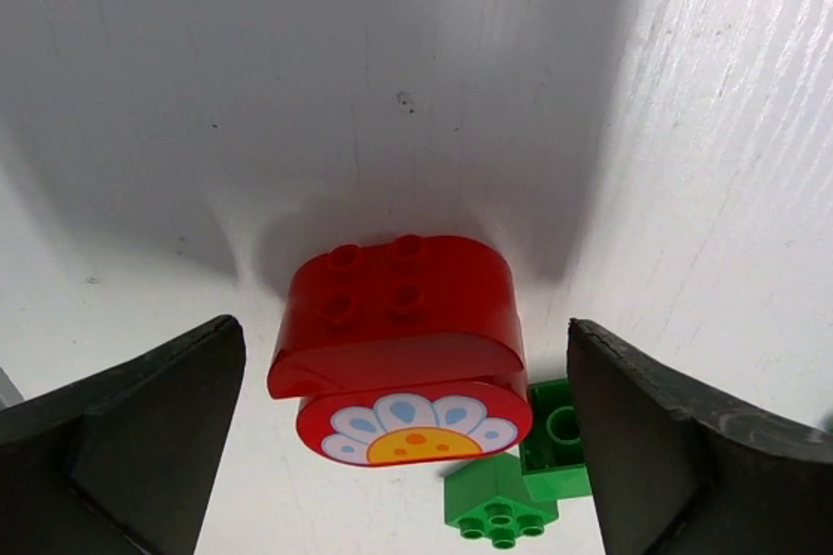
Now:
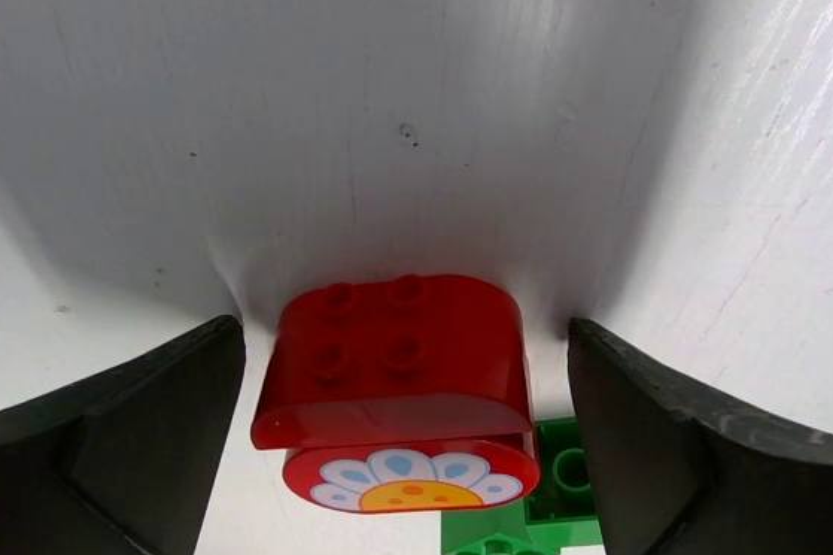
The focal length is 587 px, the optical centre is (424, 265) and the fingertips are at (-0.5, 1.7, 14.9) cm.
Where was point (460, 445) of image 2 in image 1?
[458, 387]
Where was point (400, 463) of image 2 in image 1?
[404, 409]
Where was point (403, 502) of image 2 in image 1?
[407, 452]
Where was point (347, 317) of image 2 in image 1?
[353, 273]
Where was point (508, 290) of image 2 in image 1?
[499, 249]
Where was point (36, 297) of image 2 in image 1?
[64, 270]
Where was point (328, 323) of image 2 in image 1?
[336, 278]
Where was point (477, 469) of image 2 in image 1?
[475, 413]
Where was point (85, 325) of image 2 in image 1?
[112, 296]
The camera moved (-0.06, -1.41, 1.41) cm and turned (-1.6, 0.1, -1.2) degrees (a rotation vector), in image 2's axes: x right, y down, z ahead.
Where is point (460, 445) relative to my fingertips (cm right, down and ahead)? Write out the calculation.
In image 1: (458, 387)
Lens distortion: small
Without the rotation = (458, 387) rotated by (1.6, -0.1, 1.2) degrees = (454, 371)
Parallax in y = 371 - 445 = -74 px
Pixels from centre = 371 - 265 = 106 px
Depth = (focal length × move down - pixels from centre × move ahead) / parallax = (587 × (-1.41) - 106 × 1.41) / (-74) = (-827.67 - 149.46) / (-74) = -977.13 / (-74) = 13.2 cm
Right of the camera = (x - centre x) × depth / focal length = (460 - 424) × 13.2 / 587 = 0.8 cm
Down from the camera = (y - centre y) × depth / focal length = (445 - 265) × 13.2 / 587 = 4.0 cm
From the fingertips = (right, down, depth) - fingertips = (0.8, 4.0, 13.2) - (-0.5, 1.7, 14.9) = (1.3, 2.3, -1.7) cm
Would the fingertips close on that exact spot? maybe
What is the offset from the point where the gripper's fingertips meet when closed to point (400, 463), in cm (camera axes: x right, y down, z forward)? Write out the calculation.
In image 1: (404, 409)
Lens distortion: small
Without the rotation = (404, 409) rotated by (1.6, -0.1, 1.2) degrees = (400, 391)
Parallax in y = 391 - 463 = -72 px
Pixels from centre = 391 - 265 = 126 px
Depth = (focal length × move down - pixels from centre × move ahead) / parallax = (587 × (-1.41) - 126 × 1.41) / (-72) = (-827.67 - 177.66) / (-72) = -1005.33 / (-72) = 14.0 cm
Right of the camera = (x - centre x) × depth / focal length = (400 - 424) × 14.0 / 587 = -0.6 cm
Down from the camera = (y - centre y) × depth / focal length = (463 - 265) × 14.0 / 587 = 4.7 cm
From the fingertips = (right, down, depth) - fingertips = (-0.6, 4.7, 14.0) - (-0.5, 1.7, 14.9) = (-0.1, 3.0, -0.9) cm
Would the fingertips close on that exact spot? maybe
